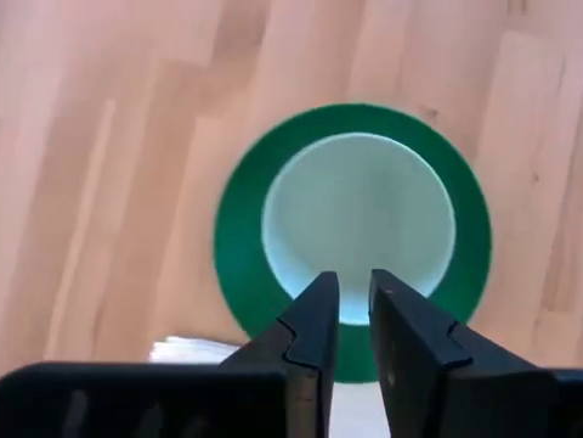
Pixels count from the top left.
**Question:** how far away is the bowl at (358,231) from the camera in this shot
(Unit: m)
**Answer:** That's 0.374 meters.

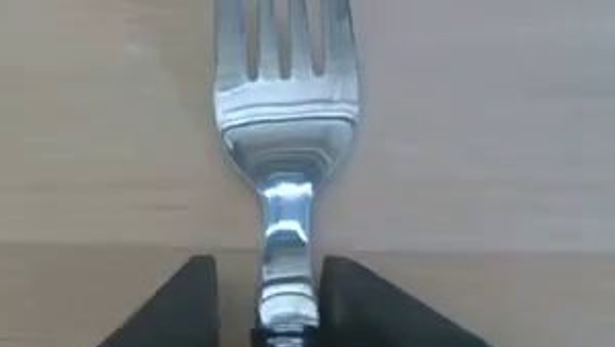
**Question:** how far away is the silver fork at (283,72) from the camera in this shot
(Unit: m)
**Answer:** That's 0.118 meters.

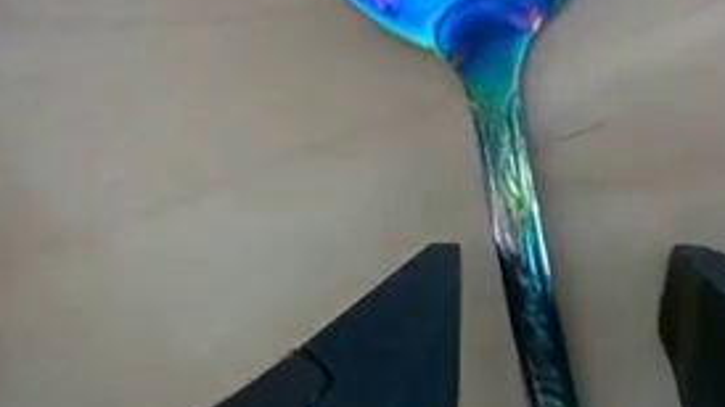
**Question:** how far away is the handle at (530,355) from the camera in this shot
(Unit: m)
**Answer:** That's 0.103 meters.

